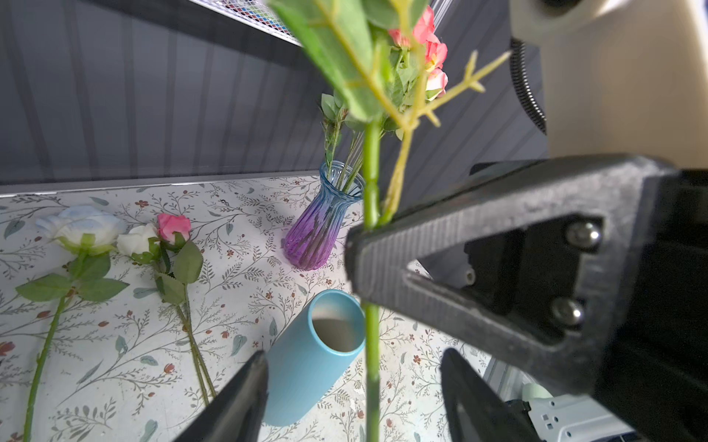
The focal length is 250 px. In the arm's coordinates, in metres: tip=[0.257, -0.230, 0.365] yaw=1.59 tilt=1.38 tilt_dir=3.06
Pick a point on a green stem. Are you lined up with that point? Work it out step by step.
Green stem: pixel (62, 300)
Going straight down, the gripper lands at: (352, 364)
Error right in the image ≈ -0.256 m
Error up in the image ≈ 0.154 m
Image right, in the arm's axes = (cos(yaw), sin(yaw)) = (cos(1.59), sin(1.59)) = (-0.019, 1.000)
Image up, in the arm's axes = (-sin(yaw), cos(yaw)) = (-1.000, -0.019)
Move = error right × image right + error up × image up = -0.256 × (-0.019, 1.000) + 0.154 × (-1.000, -0.019) = (-0.149, -0.259) m
Target = tip + move = (0.257, -0.230) + (-0.149, -0.259) = (0.108, -0.489) m
Distance to move = √((-0.149)² + (-0.259)²) = 0.299 m
Lined up (within 0.02 m)? 0.299 ≥ 0.02, so no
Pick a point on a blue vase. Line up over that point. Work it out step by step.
Blue vase: pixel (318, 346)
Going straight down, the gripper lands at: (352, 364)
Error right in the image ≈ 0.033 m (measured in the arm's xy plane; from this camera angle, the point appears left of the landing spot)
Error up in the image ≈ 0.076 m
Image right, in the arm's axes = (cos(yaw), sin(yaw)) = (cos(1.59), sin(1.59)) = (-0.019, 1.000)
Image up, in the arm's axes = (-sin(yaw), cos(yaw)) = (-1.000, -0.019)
Move = error right × image right + error up × image up = 0.033 × (-0.019, 1.000) + 0.076 × (-1.000, -0.019) = (-0.077, 0.032) m
Target = tip + move = (0.257, -0.230) + (-0.077, 0.032) = (0.180, -0.198) m
Distance to move = √((-0.077)² + 0.032²) = 0.083 m
Lined up before the move (within 0.02 m)? 0.083 ≥ 0.02, so no
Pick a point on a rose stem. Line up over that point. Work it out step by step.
Rose stem: pixel (370, 223)
Going straight down, the gripper lands at: (352, 364)
Error right in the image ≈ -0.018 m (measured in the arm's xy plane; from this camera angle, the point appears right of the landing spot)
Error up in the image ≈ 0.014 m
Image right, in the arm's axes = (cos(yaw), sin(yaw)) = (cos(1.59), sin(1.59)) = (-0.019, 1.000)
Image up, in the arm's axes = (-sin(yaw), cos(yaw)) = (-1.000, -0.019)
Move = error right × image right + error up × image up = -0.018 × (-0.019, 1.000) + 0.014 × (-1.000, -0.019) = (-0.014, -0.018) m
Target = tip + move = (0.257, -0.230) + (-0.014, -0.018) = (0.243, -0.248) m
Distance to move = √((-0.014)² + (-0.018)²) = 0.023 m
Lined up before the move (within 0.02 m)? 0.023 ≥ 0.02, so no
